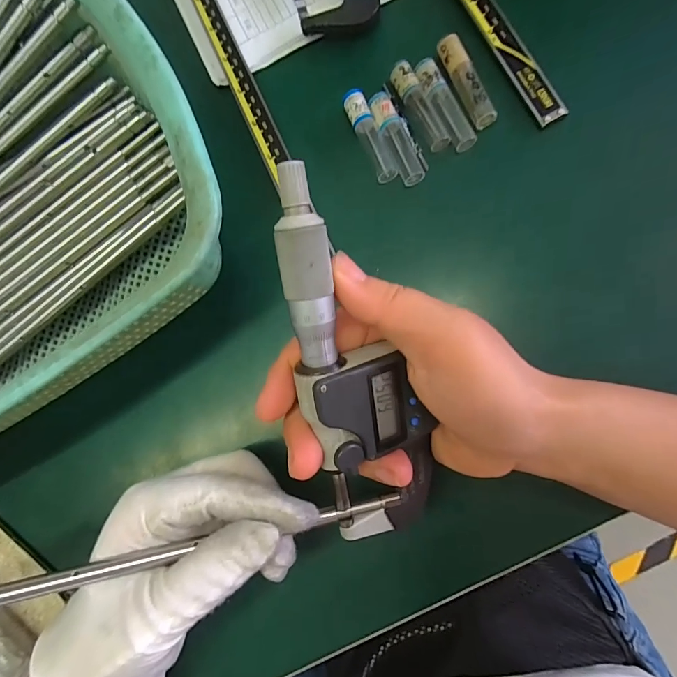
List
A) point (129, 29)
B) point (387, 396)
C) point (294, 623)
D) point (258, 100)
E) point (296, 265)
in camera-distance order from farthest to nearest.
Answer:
point (258, 100) > point (294, 623) > point (129, 29) > point (387, 396) > point (296, 265)

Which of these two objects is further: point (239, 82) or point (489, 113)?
point (239, 82)

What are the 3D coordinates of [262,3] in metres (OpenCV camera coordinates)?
(-0.050, -0.222, 0.262)

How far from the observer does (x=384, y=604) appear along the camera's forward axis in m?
0.215

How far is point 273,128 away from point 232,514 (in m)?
0.222

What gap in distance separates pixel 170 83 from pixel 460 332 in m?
0.170

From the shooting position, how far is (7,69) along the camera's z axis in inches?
8.59

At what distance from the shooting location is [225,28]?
259 mm

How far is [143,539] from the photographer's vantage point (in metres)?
0.168

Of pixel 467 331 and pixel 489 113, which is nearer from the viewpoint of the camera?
pixel 467 331

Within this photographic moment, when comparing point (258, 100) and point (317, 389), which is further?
point (258, 100)

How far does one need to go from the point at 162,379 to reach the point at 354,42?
0.254 metres

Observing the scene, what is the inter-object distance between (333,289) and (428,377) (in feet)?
0.153

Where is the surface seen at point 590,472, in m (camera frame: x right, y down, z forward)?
(0.100, 0.053, 0.157)

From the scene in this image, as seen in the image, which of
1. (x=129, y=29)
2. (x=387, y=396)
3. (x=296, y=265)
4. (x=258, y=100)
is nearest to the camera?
(x=296, y=265)

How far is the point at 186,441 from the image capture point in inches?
9.92

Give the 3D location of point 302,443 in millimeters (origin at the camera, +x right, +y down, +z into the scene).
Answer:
(-14, 41, 154)

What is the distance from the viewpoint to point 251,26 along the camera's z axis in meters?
0.261

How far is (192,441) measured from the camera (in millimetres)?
252

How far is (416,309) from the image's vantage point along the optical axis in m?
0.139

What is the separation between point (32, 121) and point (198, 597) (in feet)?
0.903

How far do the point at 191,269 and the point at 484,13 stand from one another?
0.765ft

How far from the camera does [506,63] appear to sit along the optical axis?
0.232 m
